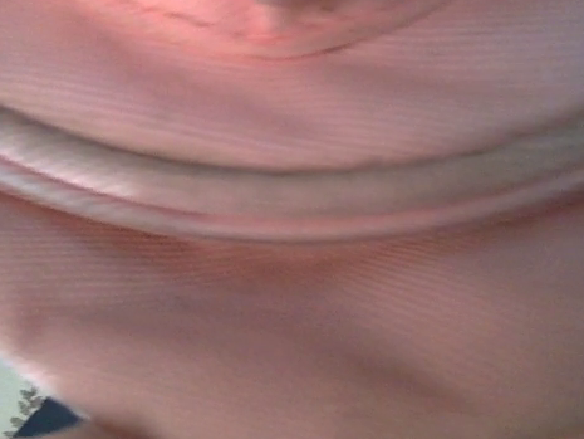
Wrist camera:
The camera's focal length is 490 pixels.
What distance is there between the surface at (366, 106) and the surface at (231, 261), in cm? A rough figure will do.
approximately 4 centimetres
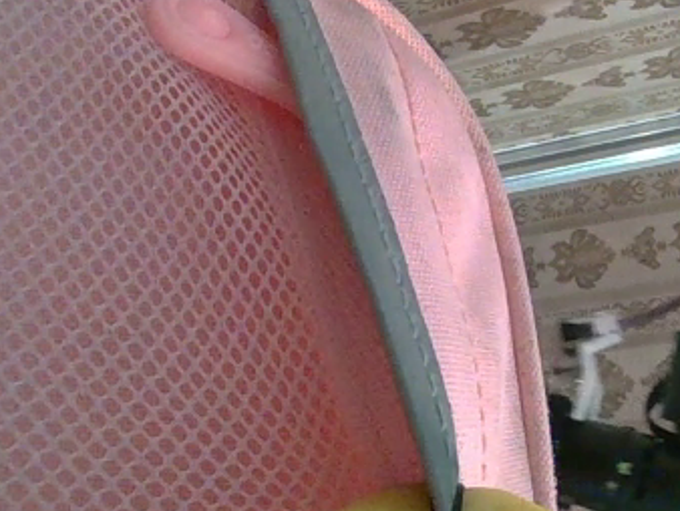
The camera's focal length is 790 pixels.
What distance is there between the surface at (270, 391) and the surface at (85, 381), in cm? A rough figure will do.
approximately 2 centimetres
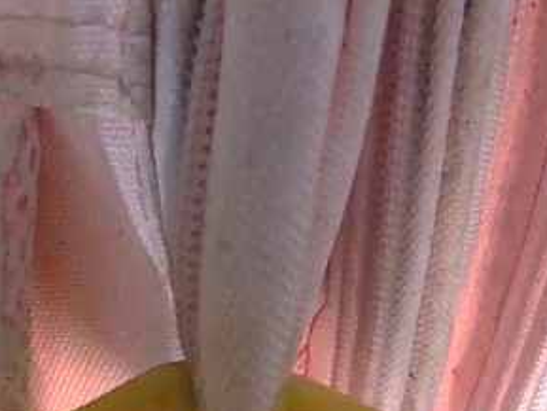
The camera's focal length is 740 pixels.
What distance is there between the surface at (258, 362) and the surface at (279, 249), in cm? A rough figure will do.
approximately 1 centimetre
